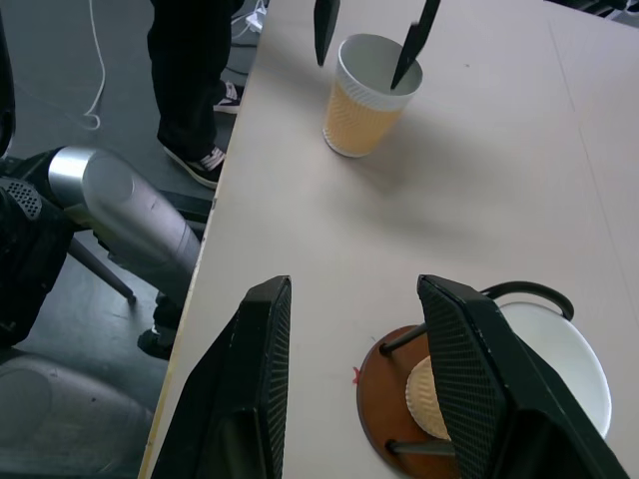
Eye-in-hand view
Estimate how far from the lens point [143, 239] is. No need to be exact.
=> 45 cm
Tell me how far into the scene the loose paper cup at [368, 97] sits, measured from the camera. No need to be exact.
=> 30 cm
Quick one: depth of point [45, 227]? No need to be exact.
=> 35 cm
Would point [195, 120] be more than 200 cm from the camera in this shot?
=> No
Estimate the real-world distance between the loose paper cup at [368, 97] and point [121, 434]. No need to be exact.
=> 43 cm
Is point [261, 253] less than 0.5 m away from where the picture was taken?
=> Yes
